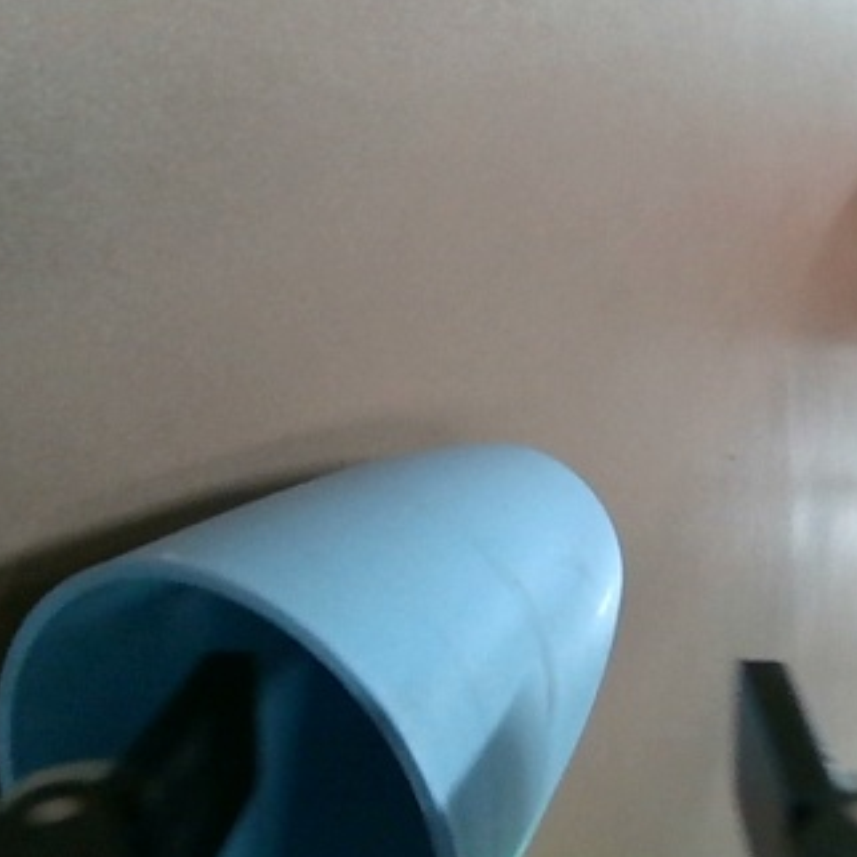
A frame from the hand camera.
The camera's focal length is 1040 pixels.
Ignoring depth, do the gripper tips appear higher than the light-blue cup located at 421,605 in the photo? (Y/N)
N.

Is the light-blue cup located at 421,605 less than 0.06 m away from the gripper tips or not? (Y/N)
Y.

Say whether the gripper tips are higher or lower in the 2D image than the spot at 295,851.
Higher.

